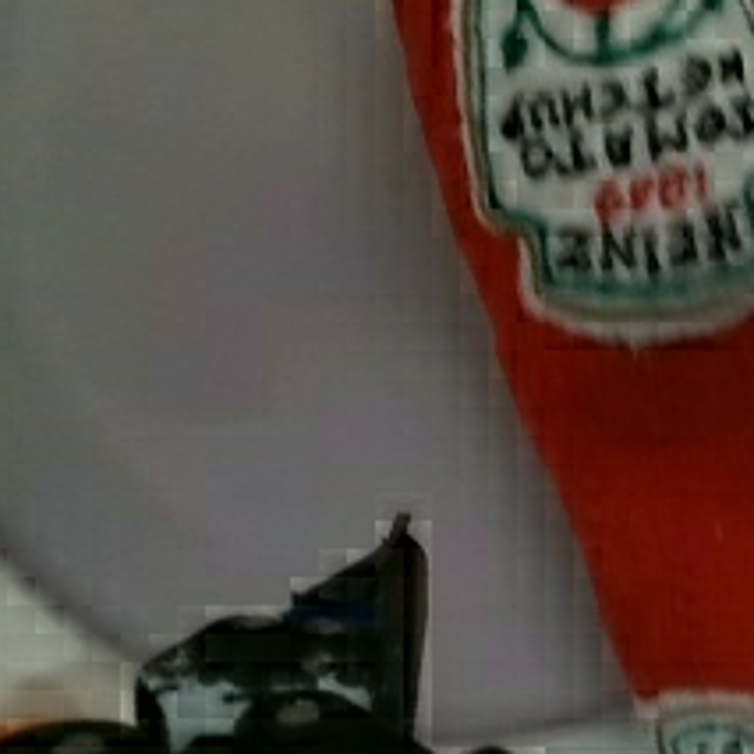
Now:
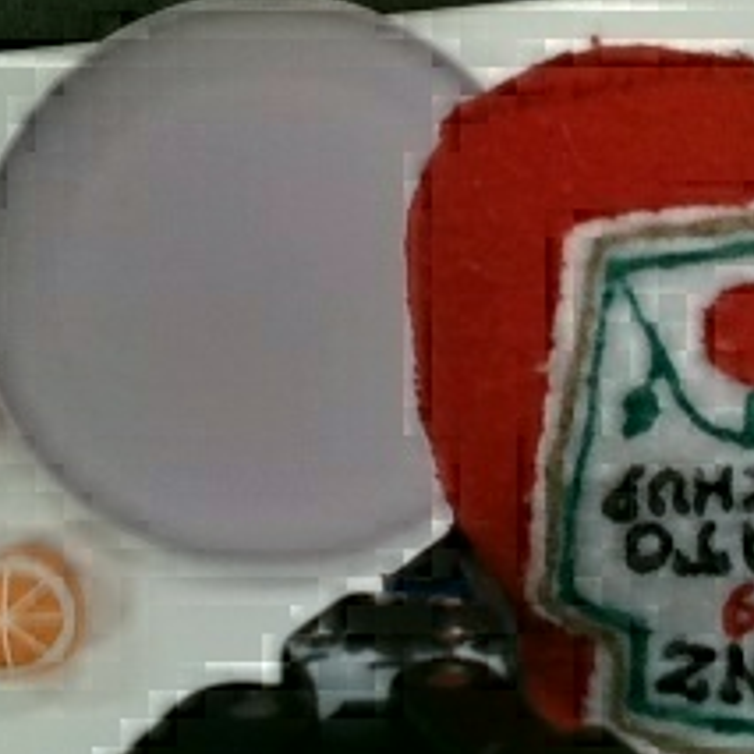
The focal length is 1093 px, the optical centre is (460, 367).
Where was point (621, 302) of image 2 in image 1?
moved
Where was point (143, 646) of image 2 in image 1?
out of view
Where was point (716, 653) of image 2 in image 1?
moved
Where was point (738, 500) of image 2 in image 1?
moved
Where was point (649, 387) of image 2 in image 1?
moved
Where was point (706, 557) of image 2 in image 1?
moved
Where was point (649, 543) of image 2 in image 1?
moved
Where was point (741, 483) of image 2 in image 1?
moved
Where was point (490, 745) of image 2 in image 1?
on the gripper
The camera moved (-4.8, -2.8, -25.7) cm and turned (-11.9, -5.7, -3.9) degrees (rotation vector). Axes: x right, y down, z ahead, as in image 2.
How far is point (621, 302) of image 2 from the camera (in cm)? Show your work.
In image 1: it moved, so can't triangulate
Depth by eye ≈ 14.3 cm
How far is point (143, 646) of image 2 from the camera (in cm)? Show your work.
In image 1: out of view, so can't triangulate
Depth by eye ≈ 49.0 cm
